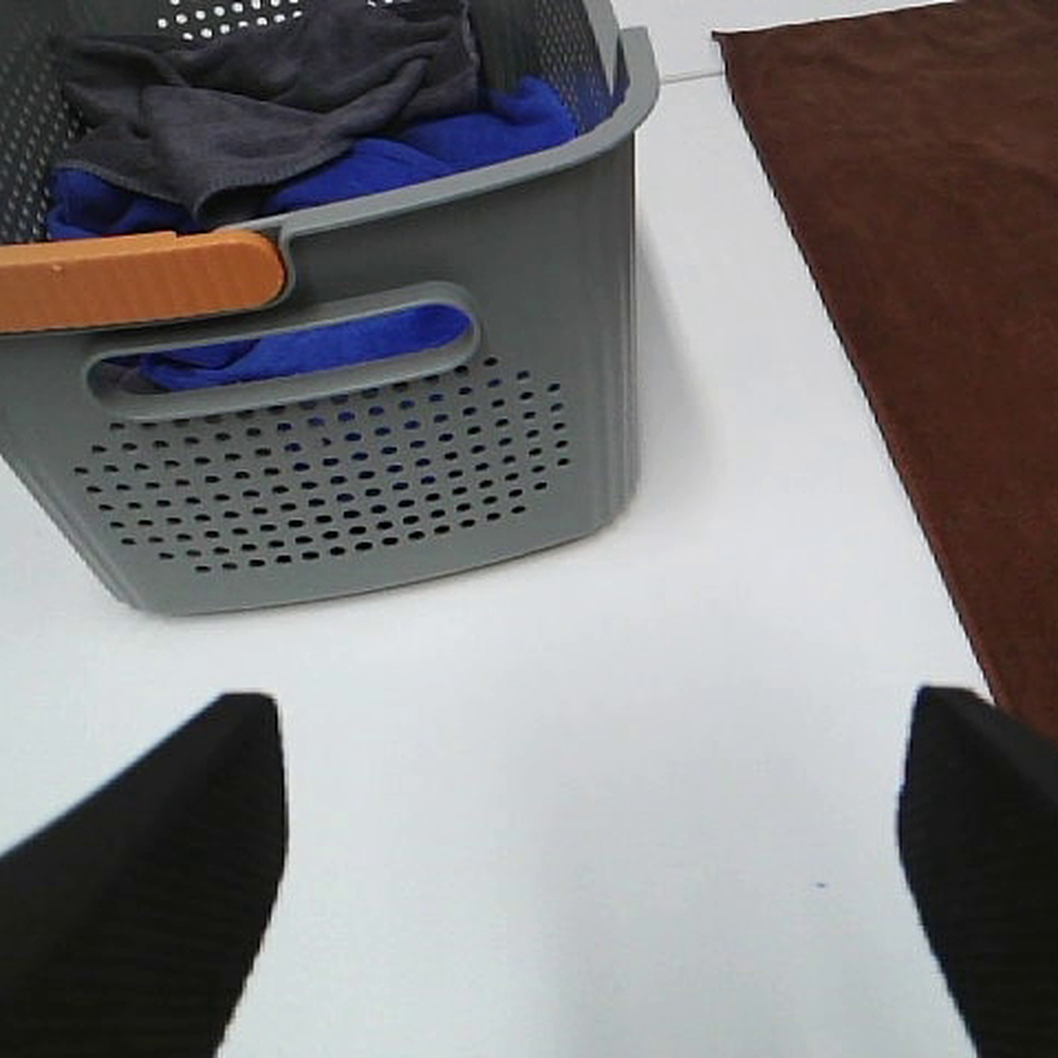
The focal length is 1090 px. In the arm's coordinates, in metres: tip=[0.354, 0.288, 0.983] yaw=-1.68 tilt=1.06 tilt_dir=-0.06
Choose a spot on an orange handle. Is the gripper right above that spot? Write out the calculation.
Orange handle: pixel (87, 285)
Where the gripper would land: below the image
Gap right in the image ≈ -0.147 m
Gap up in the image ≈ 0.187 m
Image right, in the arm's axes = (cos(yaw), sin(yaw)) = (cos(-1.68), sin(-1.68)) = (-0.109, -0.994)
Image up, in the arm's axes = (-sin(yaw), cos(yaw)) = (0.994, -0.109)
Move = gap right × image right + gap up × image up = -0.147 × (-0.109, -0.994) + 0.187 × (0.994, -0.109) = (0.202, 0.126) m
New position = tip + move = (0.354, 0.288) + (0.202, 0.126) = (0.556, 0.414) m
Distance to move = √(0.202² + 0.126²) = 0.238 m
Lined up (within 0.02 m)? 0.238 ≥ 0.02, so no
